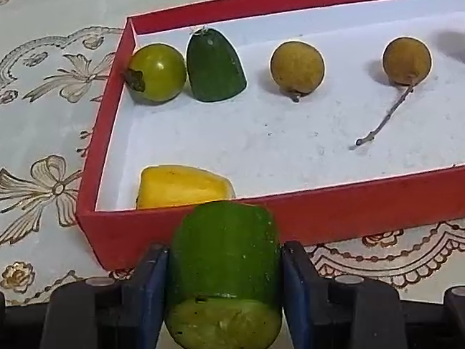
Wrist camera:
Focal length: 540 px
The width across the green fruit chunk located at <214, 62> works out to 0.029 m.
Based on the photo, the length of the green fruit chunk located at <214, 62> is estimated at 0.041 m.
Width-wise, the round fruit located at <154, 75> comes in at 0.036 m.
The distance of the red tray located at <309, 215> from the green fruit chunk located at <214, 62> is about 0.123 m.
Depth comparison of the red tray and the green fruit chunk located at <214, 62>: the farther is the green fruit chunk.
